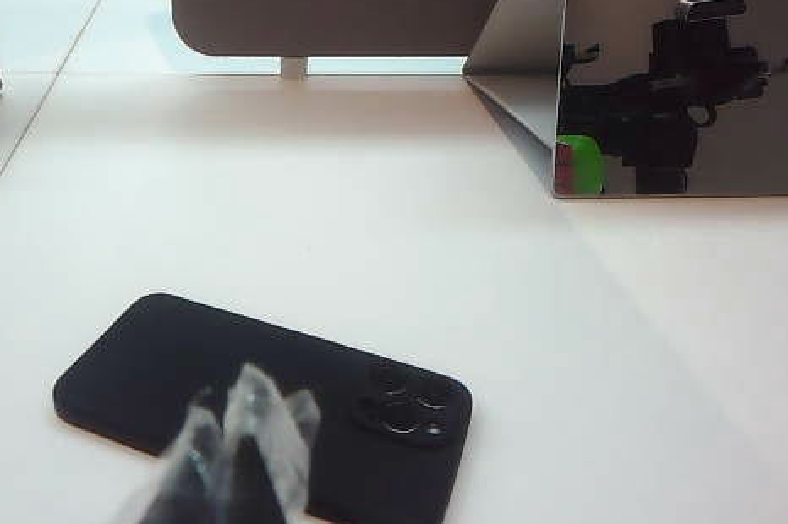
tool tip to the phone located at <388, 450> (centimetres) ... 21
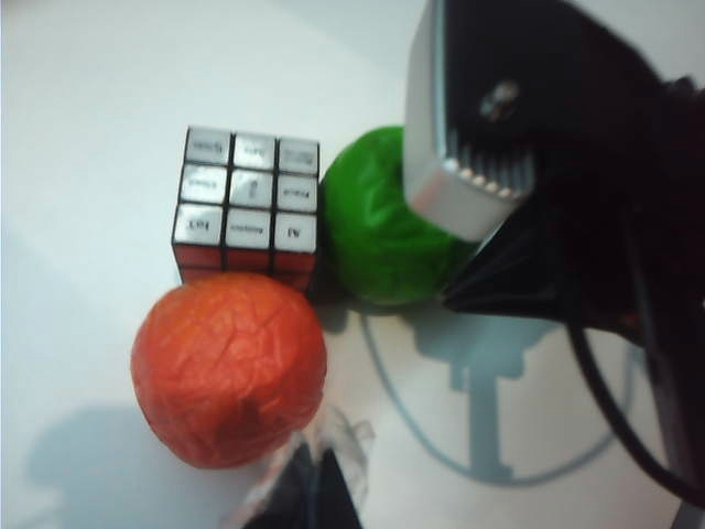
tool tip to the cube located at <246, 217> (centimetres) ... 13
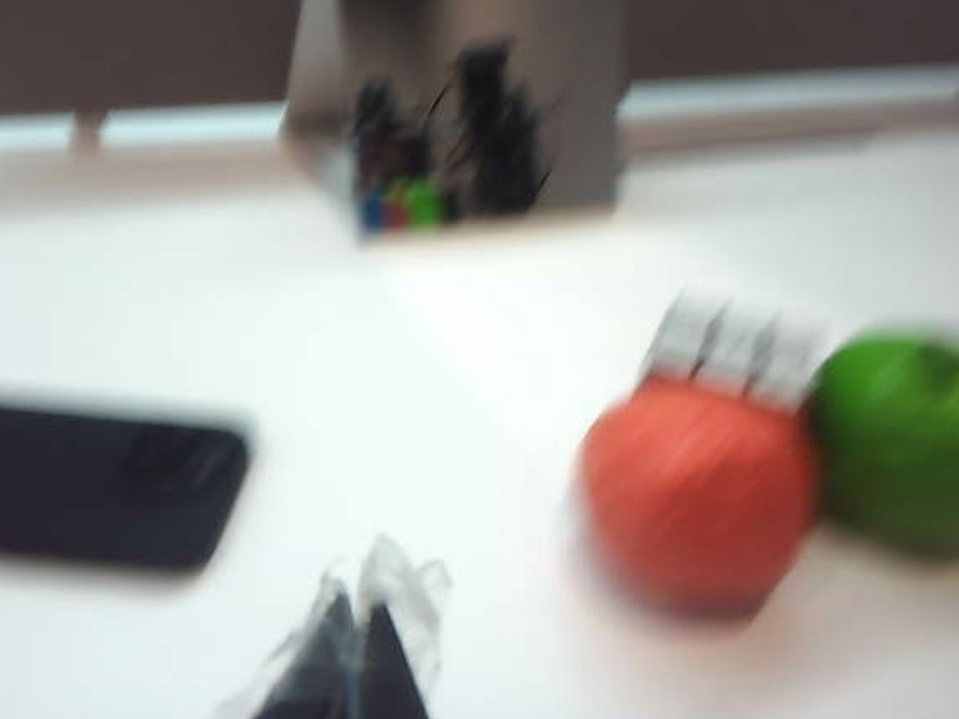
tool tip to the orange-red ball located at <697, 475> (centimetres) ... 16
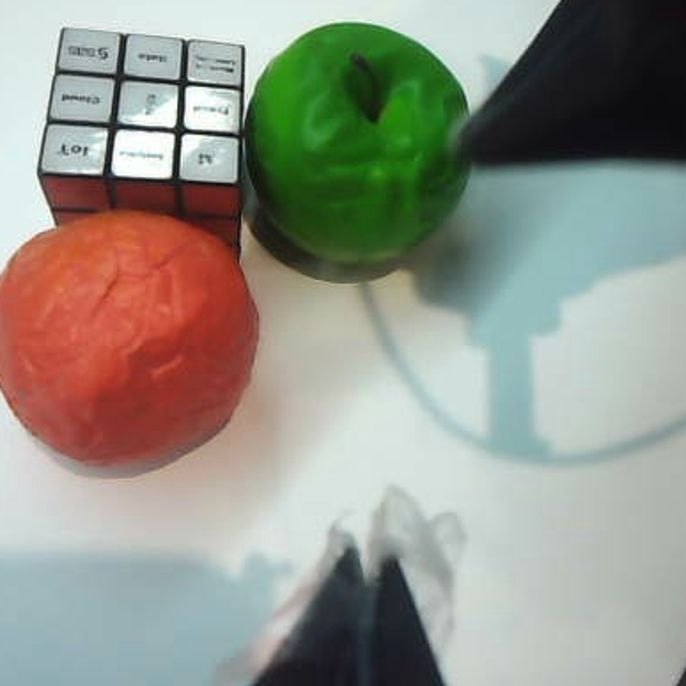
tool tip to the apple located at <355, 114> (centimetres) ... 18
